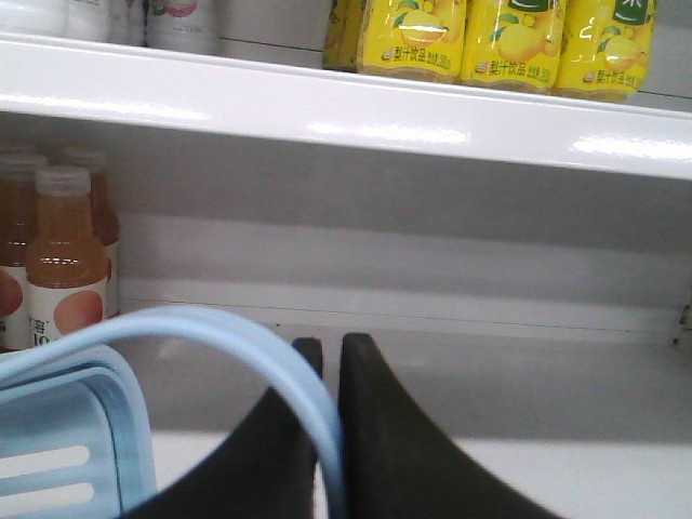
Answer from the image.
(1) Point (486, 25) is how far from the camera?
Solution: approx. 31.9 centimeters
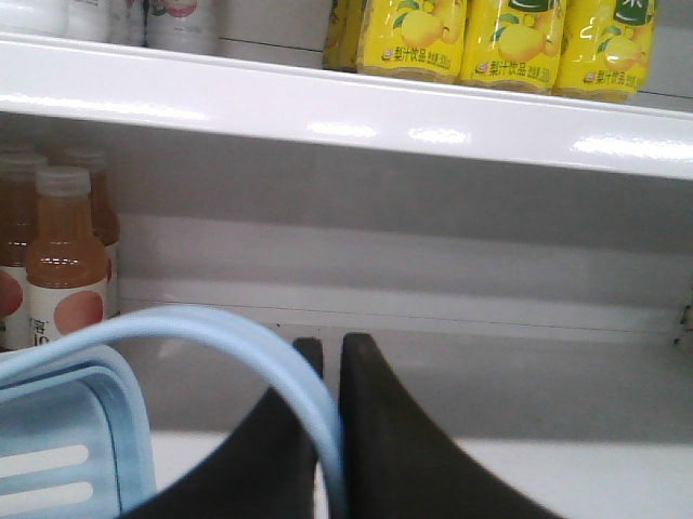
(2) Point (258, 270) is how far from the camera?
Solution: approx. 64.8 centimeters
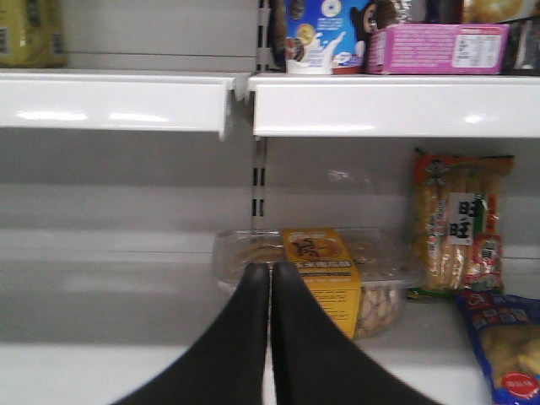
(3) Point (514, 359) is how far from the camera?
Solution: approx. 41.3 centimeters
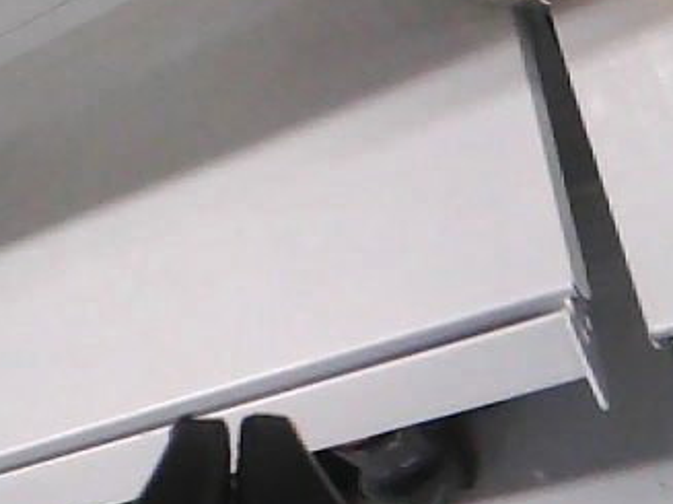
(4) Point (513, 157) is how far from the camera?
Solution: approx. 38.9 centimeters
